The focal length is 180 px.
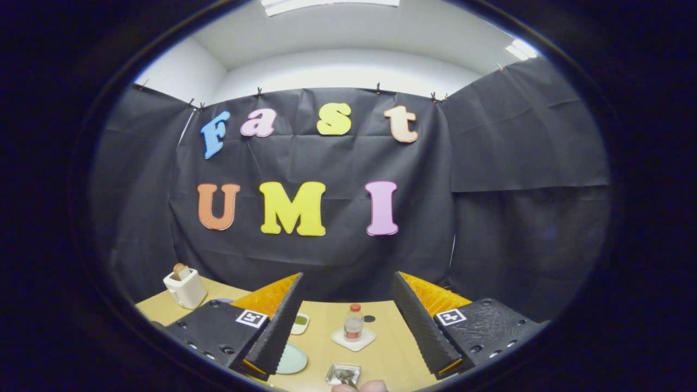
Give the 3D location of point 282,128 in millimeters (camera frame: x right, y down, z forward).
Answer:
(-379, -435, 815)

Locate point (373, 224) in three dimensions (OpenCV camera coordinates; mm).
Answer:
(95, 138, 831)

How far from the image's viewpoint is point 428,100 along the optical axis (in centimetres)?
87.5

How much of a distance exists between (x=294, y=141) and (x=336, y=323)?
97.9 cm

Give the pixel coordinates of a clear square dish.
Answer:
(343, 373)

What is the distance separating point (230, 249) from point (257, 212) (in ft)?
1.013

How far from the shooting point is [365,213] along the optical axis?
2.727 feet

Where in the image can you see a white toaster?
(185,287)

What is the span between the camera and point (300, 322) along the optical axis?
49.2 cm

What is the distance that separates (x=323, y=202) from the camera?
82.0cm

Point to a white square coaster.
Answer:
[354,339]

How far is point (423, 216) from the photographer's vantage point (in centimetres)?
84.5

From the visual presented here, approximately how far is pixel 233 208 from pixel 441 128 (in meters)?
1.283

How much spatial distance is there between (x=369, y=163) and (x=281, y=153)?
1.458 feet

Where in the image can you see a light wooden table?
(392, 348)

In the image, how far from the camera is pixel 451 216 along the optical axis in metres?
0.834

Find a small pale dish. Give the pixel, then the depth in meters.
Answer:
[300,324], 0.475 meters

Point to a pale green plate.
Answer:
[292, 359]

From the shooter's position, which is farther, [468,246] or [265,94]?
[265,94]

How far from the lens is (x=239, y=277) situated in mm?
737

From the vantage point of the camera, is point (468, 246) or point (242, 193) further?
point (242, 193)

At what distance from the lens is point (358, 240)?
2.687 ft
